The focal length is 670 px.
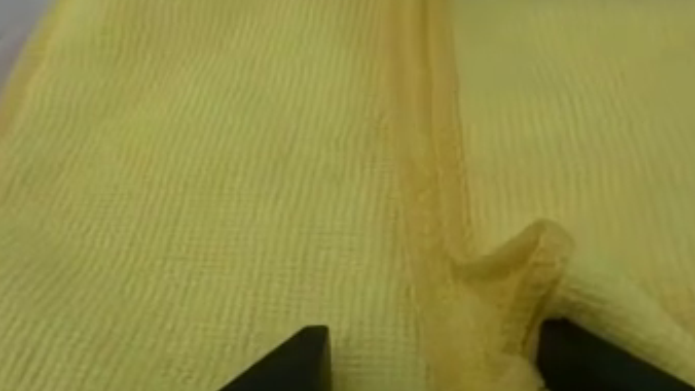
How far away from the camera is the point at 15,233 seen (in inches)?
5.07

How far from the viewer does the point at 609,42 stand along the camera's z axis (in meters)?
0.149

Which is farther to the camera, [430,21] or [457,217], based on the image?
[430,21]

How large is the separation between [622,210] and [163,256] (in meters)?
0.085

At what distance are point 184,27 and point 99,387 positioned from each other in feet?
0.289

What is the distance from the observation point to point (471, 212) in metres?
0.124

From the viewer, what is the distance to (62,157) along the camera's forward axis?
14.1 centimetres

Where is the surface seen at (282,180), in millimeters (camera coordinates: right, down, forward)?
(-13, -3, 132)

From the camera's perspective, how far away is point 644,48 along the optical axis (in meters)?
0.146

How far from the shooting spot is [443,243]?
0.120 meters

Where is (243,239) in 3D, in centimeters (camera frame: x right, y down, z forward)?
(-1.9, 0.8, 12.5)

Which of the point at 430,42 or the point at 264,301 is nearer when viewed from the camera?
the point at 264,301

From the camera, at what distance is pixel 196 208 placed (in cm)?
13.0

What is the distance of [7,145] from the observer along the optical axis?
14.4cm

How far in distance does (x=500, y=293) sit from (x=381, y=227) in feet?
0.085

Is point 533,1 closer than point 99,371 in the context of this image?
No

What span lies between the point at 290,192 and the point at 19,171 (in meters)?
0.057

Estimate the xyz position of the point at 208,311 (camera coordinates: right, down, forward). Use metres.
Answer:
(-0.024, 0.020, 0.117)

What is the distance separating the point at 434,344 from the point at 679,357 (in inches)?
1.47

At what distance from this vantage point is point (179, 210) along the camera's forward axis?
130 mm

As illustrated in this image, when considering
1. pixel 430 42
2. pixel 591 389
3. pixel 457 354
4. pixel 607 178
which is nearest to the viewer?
pixel 591 389

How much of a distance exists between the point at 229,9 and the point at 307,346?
9.9 centimetres

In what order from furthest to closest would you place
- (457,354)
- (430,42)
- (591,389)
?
1. (430,42)
2. (457,354)
3. (591,389)
